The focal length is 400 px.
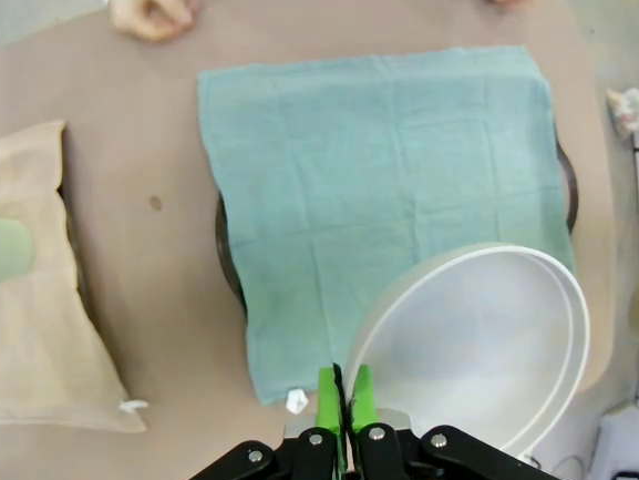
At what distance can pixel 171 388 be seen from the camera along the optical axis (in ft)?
1.330

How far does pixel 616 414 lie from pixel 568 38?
200.1 cm

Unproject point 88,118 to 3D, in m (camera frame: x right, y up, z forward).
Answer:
(-0.241, 0.128, 0.359)

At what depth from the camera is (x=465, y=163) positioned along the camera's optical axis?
0.403m

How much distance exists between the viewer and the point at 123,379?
39.0 centimetres

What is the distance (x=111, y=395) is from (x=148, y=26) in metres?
0.400

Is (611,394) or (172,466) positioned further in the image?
(611,394)

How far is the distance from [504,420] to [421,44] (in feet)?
1.406

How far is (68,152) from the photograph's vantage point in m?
0.356

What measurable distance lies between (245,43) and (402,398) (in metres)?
0.382

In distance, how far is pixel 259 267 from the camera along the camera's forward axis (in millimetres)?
394

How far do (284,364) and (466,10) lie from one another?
0.485 metres

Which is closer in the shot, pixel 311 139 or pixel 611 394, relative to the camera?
pixel 311 139

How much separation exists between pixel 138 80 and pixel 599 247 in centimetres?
62.5

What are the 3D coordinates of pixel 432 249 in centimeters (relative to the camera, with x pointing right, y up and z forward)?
(11.7, -1.0, 40.5)

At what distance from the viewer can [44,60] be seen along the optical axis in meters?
0.336

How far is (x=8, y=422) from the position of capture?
0.349 m

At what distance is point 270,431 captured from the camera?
17.36 inches

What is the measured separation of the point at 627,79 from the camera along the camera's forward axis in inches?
54.21

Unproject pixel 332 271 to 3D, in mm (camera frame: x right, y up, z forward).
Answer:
(14, -32, 408)

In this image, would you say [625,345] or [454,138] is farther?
[625,345]
